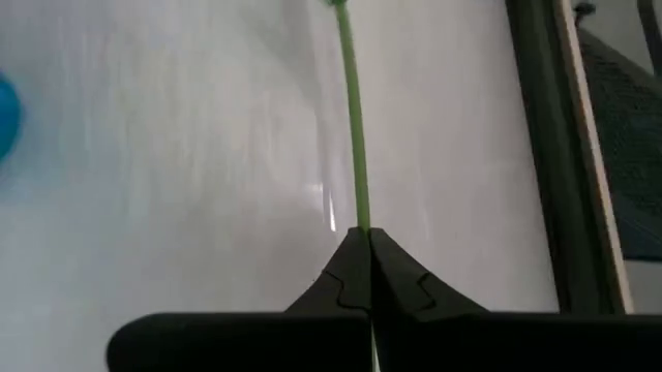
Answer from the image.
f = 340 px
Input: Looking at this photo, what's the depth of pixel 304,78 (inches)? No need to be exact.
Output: approx. 7 in
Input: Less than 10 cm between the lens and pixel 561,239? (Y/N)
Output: N
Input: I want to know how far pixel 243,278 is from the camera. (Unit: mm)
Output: approx. 158 mm
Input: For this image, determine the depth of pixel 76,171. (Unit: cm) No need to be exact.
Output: approx. 15 cm
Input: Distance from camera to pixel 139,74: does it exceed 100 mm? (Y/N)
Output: Y
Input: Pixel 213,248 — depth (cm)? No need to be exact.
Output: approx. 16 cm
